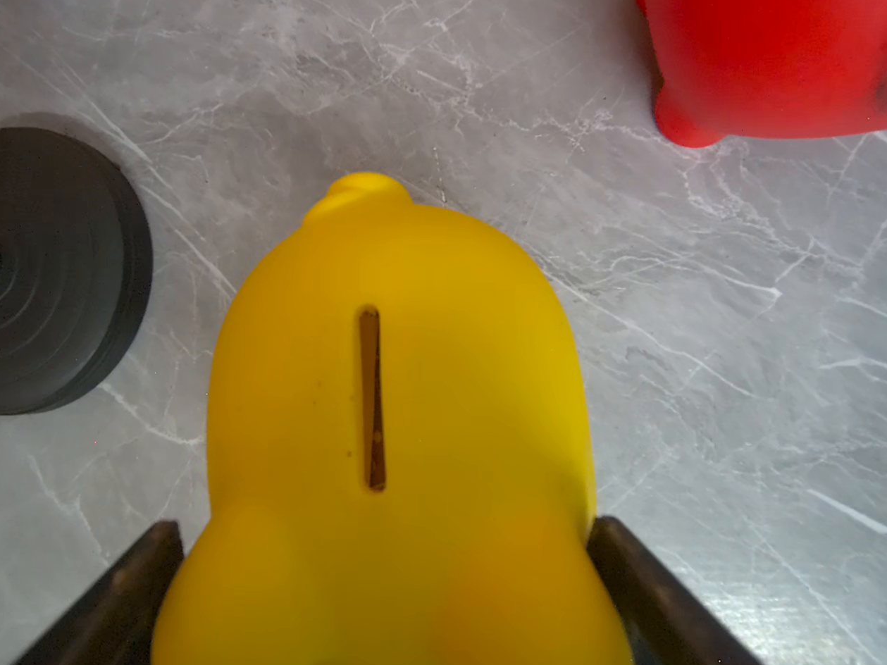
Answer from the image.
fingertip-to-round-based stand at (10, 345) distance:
0.177 meters.
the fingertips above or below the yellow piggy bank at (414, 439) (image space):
Below.
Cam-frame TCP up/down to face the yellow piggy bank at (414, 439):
Up.
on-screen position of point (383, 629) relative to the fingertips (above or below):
Below.
